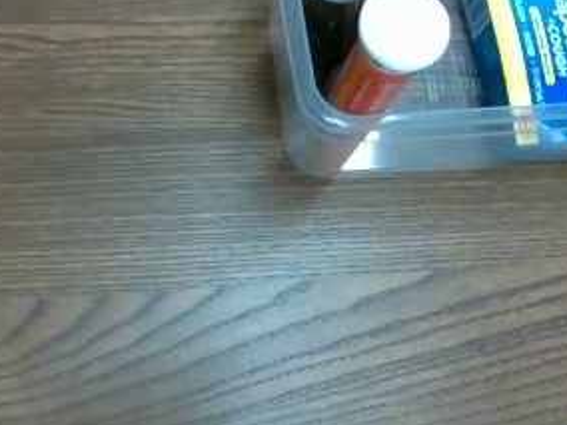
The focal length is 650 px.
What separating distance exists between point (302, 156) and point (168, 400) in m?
0.143

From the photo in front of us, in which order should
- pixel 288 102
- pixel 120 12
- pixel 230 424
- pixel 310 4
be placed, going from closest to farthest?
pixel 310 4 → pixel 230 424 → pixel 288 102 → pixel 120 12

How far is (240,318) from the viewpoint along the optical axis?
1.126 feet

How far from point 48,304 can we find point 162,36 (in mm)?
166

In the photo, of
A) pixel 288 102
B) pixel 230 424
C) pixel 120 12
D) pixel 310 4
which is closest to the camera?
pixel 310 4

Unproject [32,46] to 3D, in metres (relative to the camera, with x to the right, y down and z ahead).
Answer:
(-0.144, -0.095, 0.365)

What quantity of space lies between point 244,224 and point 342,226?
55mm

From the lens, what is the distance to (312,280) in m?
0.354

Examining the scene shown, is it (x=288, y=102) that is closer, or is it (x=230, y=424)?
(x=230, y=424)

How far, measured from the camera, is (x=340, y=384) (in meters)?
0.342

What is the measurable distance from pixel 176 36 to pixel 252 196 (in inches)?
4.19

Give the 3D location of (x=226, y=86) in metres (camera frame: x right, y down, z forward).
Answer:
(-0.033, -0.073, 0.376)

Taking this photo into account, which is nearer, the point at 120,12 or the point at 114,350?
the point at 114,350

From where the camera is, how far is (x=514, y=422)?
0.351m

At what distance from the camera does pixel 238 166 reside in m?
0.365

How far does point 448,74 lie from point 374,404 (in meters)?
0.198

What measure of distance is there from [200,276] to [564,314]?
0.670 ft

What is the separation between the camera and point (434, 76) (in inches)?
15.59

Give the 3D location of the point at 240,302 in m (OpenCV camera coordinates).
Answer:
(-0.023, 0.048, 0.345)

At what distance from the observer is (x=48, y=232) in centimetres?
33.9

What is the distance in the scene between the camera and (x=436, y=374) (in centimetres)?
35.1

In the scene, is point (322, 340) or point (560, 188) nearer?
point (322, 340)

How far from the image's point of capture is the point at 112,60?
37.0 cm
